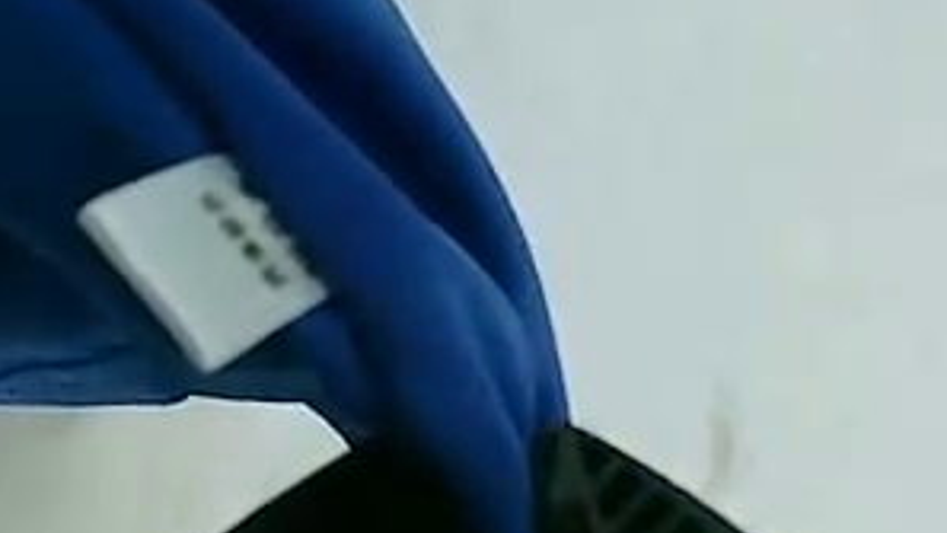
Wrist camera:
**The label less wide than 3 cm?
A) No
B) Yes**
B) Yes

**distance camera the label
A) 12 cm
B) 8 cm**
A) 12 cm

